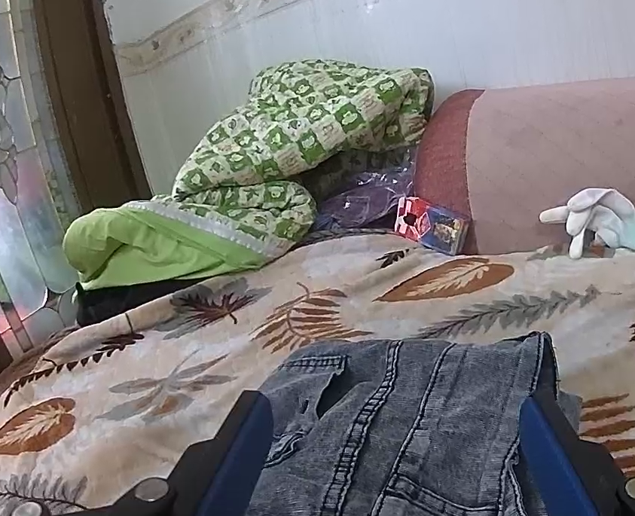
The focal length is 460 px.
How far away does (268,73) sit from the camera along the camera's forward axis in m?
0.941

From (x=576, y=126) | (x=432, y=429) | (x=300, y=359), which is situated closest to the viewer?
(x=432, y=429)

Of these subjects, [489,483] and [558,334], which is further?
[558,334]

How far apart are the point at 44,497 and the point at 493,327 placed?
0.463 metres

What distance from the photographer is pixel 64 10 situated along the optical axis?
1006 mm

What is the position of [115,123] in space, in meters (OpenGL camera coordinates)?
(-0.581, 0.374, -1.185)

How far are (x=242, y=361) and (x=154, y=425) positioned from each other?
12.6 cm

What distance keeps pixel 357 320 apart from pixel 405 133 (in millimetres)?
368

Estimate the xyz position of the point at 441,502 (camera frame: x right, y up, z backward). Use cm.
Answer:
(6.4, -13.3, -22.0)

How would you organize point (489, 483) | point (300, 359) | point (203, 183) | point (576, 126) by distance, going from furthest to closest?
point (203, 183), point (576, 126), point (300, 359), point (489, 483)

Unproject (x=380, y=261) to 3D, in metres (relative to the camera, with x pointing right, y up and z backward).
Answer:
(0.087, -0.005, -0.632)

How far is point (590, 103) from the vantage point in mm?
553

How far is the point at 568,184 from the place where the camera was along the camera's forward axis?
0.542 metres

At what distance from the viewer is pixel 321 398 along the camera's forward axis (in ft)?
1.060

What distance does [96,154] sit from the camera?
1136 millimetres

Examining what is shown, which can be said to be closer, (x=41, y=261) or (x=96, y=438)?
(x=96, y=438)

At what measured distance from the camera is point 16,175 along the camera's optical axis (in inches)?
37.21

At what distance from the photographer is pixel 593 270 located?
0.461 meters

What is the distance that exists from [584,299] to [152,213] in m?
0.595

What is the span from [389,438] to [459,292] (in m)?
0.286

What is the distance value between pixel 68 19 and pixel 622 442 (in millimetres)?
1426

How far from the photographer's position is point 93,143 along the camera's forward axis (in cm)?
112.9

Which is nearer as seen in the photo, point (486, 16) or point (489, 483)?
point (489, 483)
